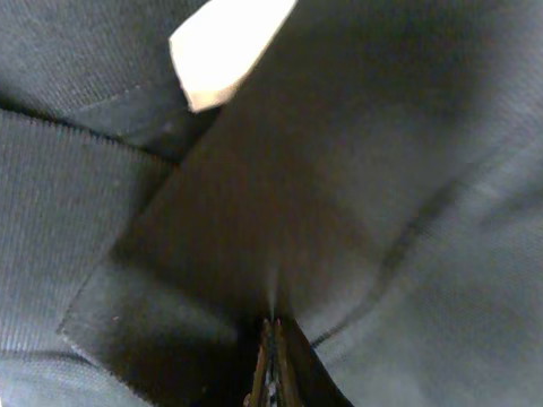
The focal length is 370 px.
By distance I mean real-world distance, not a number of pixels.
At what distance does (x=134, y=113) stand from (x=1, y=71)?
32 mm

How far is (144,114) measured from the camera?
103mm

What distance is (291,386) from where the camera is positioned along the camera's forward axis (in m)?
0.060

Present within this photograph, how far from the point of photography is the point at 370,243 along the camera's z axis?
0.413 feet

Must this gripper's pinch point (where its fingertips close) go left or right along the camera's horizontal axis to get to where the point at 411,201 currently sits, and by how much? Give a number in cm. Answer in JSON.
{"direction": "right", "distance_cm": 4.8}

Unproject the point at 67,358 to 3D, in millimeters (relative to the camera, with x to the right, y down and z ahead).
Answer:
(-62, 47, 110)

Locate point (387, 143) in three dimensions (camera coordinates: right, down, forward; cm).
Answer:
(3.6, -1.9, 11.5)

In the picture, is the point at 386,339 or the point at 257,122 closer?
the point at 257,122

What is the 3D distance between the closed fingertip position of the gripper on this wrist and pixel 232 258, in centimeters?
2.5

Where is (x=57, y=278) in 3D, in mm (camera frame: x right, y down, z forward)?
(-60, 21, 102)

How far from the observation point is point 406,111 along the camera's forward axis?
0.367ft

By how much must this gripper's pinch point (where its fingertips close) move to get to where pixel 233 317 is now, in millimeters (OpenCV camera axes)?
(-11, -1, 14)

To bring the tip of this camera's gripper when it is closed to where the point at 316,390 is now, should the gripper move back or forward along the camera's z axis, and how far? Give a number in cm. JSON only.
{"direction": "back", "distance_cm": 3.7}

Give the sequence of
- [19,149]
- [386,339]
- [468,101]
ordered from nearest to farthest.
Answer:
[19,149] < [468,101] < [386,339]

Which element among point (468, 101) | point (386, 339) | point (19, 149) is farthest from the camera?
point (386, 339)

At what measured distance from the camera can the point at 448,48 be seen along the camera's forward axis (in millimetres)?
103

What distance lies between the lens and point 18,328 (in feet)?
0.340

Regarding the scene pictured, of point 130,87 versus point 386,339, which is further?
point 386,339

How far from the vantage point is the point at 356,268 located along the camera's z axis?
125mm

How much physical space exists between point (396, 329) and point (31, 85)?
0.140 m

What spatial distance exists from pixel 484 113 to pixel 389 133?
0.107 feet

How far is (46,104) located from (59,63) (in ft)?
0.039

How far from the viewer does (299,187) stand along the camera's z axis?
111mm

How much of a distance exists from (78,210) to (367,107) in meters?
0.087

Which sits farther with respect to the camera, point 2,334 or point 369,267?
point 369,267

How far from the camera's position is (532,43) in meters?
0.105

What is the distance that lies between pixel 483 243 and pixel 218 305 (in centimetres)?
10.1
